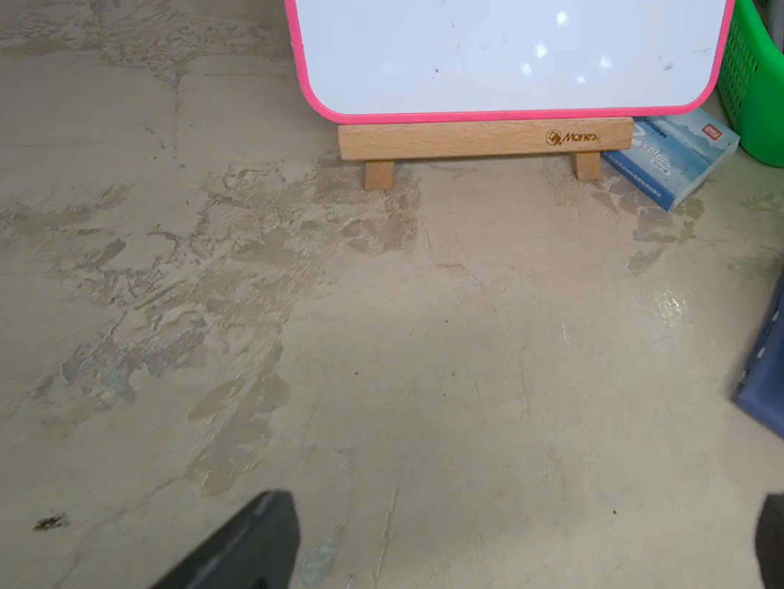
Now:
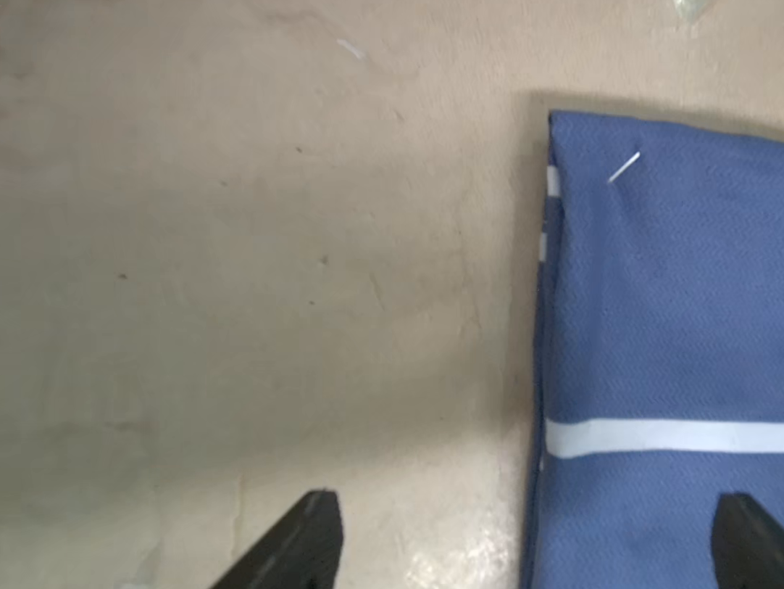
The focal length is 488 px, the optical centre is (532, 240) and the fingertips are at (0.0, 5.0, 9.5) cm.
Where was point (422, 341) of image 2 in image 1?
[500, 419]
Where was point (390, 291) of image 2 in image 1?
[484, 392]
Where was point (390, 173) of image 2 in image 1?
[488, 334]
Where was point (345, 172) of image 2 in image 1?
[467, 332]
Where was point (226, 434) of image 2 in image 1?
[392, 461]
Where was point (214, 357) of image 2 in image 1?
[392, 418]
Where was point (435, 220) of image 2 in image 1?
[509, 358]
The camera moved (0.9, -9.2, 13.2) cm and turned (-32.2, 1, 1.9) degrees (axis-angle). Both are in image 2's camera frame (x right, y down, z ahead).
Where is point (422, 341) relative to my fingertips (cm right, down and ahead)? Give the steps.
Same point in image 1: (500, 419)
Lens distortion: small
With the camera's turn undone = (500, 419) rotated by (32.2, -1, -1.9) degrees = (494, 137)
Shift in y = 137 - 341 = -204 px
Pixels from centre = 137 - 240 = -103 px
Depth = (focal length * move down - pixels from centre * move ahead) / shift = (488 * (-9.2) - (-103) * 13.2) / (-204) = (-4489.6 - (-1359.6)) / (-204) = -3130 / (-204) = 15.3 cm
Right of the camera ~ -3.4 cm
Down from the camera ~ 2.9 cm
From the fingertips = (right, down, depth) - fingertips = (-3.4, 2.9, 15.3) - (0.0, 5.0, 9.5) = (-3.4, -2.1, 5.8) cm
Would closing now pinch that exact spot? no
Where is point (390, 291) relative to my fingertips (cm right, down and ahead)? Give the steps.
Same point in image 1: (484, 392)
Lens distortion: small, but non-square pixels can throw off triangulation
Depth ~ 14.3 cm
Right of the camera = (x - centre x) * depth / focal length = (390 - 532) * 14.3 / 488 = -4.2 cm
Down from the camera = (y - centre y) * depth / focal length = (291 - 240) * 14.3 / 488 = 1.5 cm
From the fingertips = (right, down, depth) - fingertips = (-4.2, 1.5, 14.3) - (0.0, 5.0, 9.5) = (-4.2, -3.5, 4.8) cm
Would closing now pinch that exact spot? no
